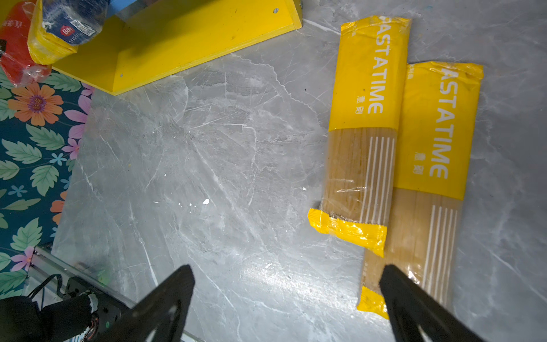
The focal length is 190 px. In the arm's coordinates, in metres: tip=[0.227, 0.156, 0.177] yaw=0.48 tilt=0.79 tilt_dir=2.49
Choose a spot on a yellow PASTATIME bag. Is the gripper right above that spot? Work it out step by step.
Yellow PASTATIME bag: pixel (371, 67)
Where the gripper would land: (337, 236)
Gap right in the image ≈ 0.059 m
Gap up in the image ≈ 0.186 m
Image right, in the arm's axes = (cos(yaw), sin(yaw)) = (cos(0.48), sin(0.48)) = (0.887, 0.462)
Image up, in the arm's axes = (-sin(yaw), cos(yaw)) = (-0.462, 0.887)
Move = gap right × image right + gap up × image up = 0.059 × (0.887, 0.462) + 0.186 × (-0.462, 0.887) = (-0.034, 0.192) m
Target = tip + move = (0.227, 0.156) + (-0.034, 0.192) = (0.193, 0.348) m
Length of the move = √((-0.034)² + 0.192²) = 0.195 m
Lined up (within 0.02 m)? 0.195 ≥ 0.02, so no
